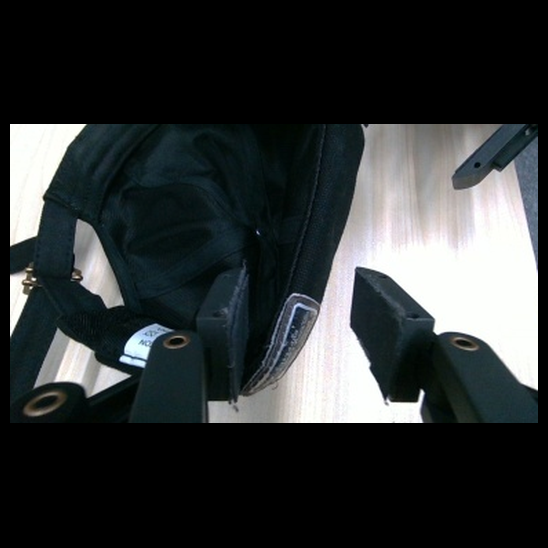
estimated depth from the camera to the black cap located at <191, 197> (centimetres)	20.2
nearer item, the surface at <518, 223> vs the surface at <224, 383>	surface at <224, 383>
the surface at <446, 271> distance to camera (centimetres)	19.4
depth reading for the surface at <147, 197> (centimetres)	20.9
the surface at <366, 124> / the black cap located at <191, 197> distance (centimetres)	13.2
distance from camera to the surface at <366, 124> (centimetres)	20.9
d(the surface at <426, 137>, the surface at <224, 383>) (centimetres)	24.6
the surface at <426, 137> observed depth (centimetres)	23.3
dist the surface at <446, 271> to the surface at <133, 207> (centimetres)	21.6
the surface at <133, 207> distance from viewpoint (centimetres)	20.8
